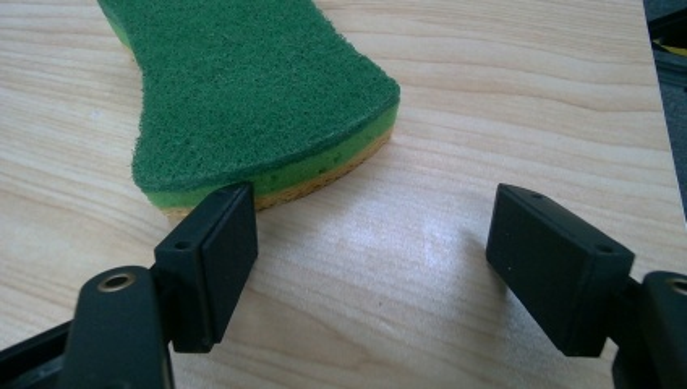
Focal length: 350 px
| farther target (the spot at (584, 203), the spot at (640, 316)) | spot at (584, 203) |
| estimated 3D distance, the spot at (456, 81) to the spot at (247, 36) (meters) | 0.082 |
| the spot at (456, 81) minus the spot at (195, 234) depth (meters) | 0.076 |
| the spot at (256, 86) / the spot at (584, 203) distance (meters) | 0.111 |
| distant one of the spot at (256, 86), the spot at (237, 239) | spot at (256, 86) |
